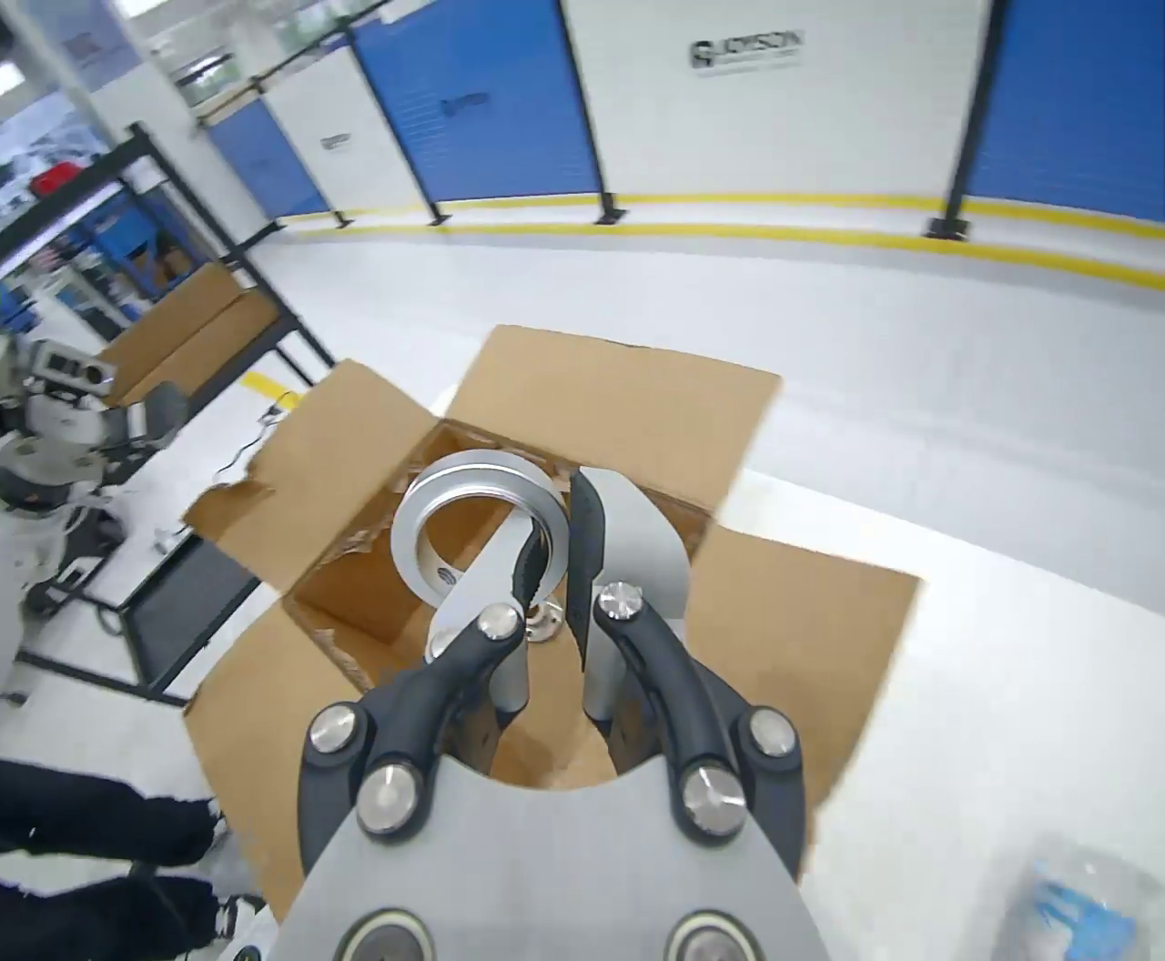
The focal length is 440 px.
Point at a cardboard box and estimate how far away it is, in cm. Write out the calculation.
Position in the image: (207, 318)
Opposite edges: (153, 308), (212, 377)
Apparent size = sqrt((212 - 153)^2 + (377 - 308)^2) = 91 px
Real size: about 13.8 cm
Depth = focal length * real size / apparent size = 440 * 13.8 / 91 = 66.7 cm
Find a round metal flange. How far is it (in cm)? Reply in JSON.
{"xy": [499, 475], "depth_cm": 12.8}
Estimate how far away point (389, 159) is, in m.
2.56
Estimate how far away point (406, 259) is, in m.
2.65
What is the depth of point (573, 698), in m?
0.42
